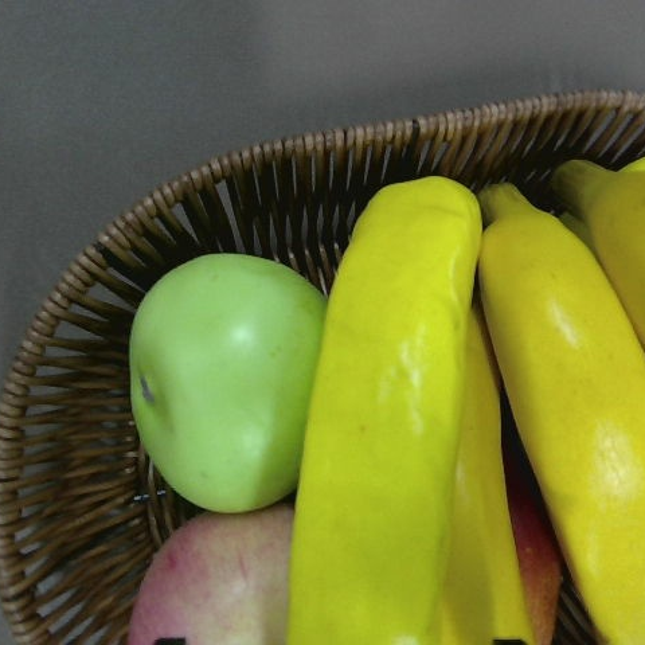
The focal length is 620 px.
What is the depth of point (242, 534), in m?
0.173
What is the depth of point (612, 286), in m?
0.162
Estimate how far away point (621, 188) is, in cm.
16.9
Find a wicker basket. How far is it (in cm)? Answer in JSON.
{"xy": [82, 509], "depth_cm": 20.7}
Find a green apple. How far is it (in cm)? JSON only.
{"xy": [227, 328], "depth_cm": 16.2}
